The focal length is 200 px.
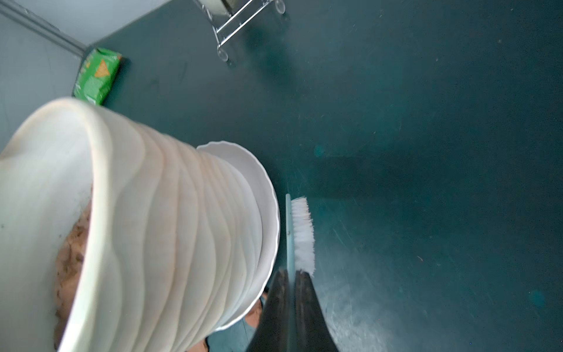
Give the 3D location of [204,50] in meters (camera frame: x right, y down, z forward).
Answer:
(-0.157, -0.223, 0.385)

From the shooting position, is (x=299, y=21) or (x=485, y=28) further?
(x=299, y=21)

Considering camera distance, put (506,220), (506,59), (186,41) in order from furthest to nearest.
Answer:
(186,41)
(506,59)
(506,220)

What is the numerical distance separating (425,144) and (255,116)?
21.7 cm

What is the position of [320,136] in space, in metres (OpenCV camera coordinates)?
(0.045, -0.043, 0.250)

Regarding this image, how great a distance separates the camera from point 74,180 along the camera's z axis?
198 mm

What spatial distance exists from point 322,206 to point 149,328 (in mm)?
175

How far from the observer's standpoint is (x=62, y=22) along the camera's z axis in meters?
0.586

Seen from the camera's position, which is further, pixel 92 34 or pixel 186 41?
pixel 92 34

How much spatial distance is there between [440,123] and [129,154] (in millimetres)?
264

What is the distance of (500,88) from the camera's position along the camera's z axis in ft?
0.621

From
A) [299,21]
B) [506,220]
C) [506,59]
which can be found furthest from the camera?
[299,21]

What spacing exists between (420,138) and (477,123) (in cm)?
4.9

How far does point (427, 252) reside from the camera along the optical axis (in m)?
0.182

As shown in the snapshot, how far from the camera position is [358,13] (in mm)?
270

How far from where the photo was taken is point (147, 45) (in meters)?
0.481

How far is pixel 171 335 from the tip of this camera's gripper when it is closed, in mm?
82

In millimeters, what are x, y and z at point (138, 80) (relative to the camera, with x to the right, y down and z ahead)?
(-341, -201, 459)

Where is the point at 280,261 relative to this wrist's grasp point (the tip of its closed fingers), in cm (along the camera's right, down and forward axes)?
(-0.5, 4.6, 13.7)

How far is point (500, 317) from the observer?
0.155 metres

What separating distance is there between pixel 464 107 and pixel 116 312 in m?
0.303

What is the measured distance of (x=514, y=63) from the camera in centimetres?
19.0

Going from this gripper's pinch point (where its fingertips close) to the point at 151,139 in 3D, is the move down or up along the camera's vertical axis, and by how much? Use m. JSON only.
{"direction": "up", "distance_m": 0.070}

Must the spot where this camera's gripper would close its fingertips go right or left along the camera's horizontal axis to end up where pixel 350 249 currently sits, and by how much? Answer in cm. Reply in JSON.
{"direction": "right", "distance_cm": 6.9}

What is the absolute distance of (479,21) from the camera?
0.688 feet

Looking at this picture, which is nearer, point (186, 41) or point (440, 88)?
point (440, 88)

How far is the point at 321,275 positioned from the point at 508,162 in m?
0.199
